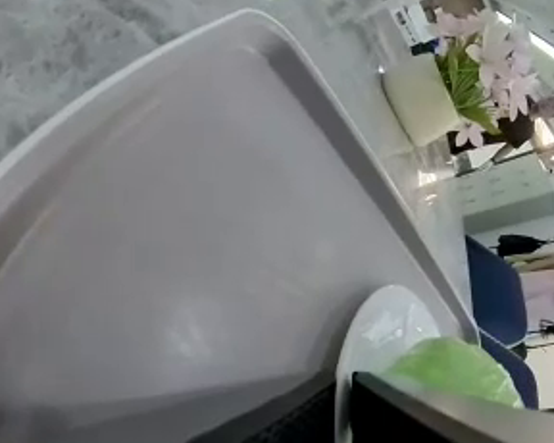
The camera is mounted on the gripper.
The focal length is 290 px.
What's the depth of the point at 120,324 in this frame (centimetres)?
7.3cm
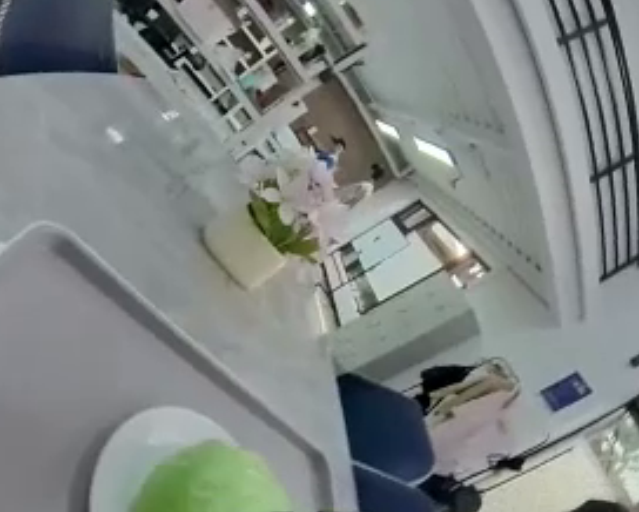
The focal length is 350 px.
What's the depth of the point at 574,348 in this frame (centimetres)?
297.4cm
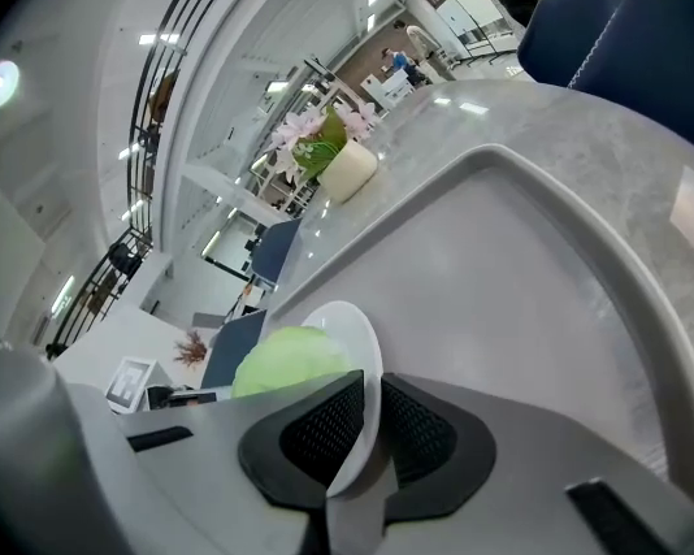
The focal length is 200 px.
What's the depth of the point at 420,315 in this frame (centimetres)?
11.6cm
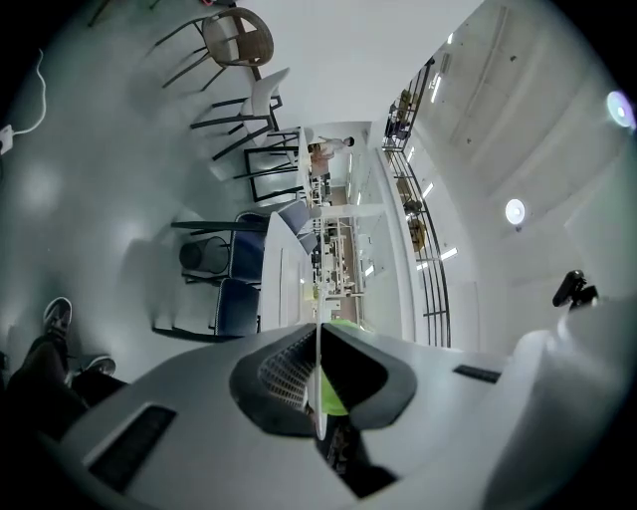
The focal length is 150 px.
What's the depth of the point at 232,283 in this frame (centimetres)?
75.1cm
